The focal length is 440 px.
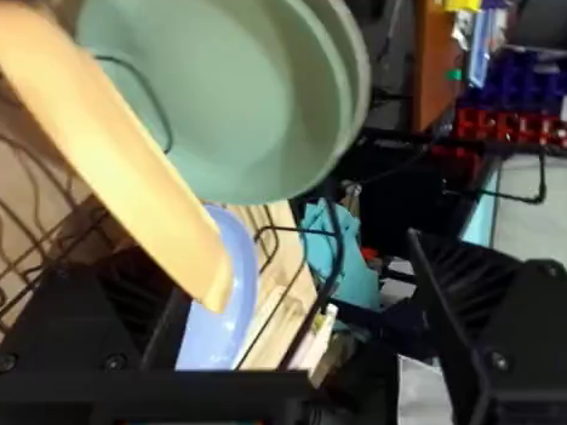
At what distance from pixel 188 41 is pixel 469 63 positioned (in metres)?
1.613

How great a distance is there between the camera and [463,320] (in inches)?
5.65

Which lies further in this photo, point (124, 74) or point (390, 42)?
point (390, 42)

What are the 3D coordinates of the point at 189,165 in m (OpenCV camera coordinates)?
(-0.071, -0.036, 0.337)

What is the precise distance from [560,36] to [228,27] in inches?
89.91

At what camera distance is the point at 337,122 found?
0.887 feet

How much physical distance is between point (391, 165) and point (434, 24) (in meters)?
1.035

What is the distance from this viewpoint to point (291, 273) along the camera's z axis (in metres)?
0.586

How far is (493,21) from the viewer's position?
5.785 ft

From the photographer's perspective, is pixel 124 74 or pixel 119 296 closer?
pixel 119 296

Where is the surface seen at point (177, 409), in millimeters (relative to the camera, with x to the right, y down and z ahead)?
(-26, 48, 110)

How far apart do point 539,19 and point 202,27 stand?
7.924 feet

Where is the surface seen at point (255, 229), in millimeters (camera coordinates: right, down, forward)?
(-32, 19, 500)

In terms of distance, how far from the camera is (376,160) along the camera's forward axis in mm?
2291

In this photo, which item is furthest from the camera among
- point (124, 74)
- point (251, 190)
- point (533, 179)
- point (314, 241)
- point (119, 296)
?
point (533, 179)

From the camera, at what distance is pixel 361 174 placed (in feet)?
7.480

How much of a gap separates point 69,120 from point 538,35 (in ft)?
7.845

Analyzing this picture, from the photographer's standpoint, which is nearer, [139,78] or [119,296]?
[119,296]

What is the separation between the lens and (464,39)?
1.533m

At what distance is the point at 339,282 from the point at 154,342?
5.962 feet

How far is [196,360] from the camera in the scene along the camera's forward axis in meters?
0.391

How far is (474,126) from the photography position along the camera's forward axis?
3.666 metres

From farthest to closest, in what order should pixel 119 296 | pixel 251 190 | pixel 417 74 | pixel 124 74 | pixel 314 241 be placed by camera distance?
pixel 314 241 > pixel 417 74 > pixel 251 190 > pixel 124 74 > pixel 119 296
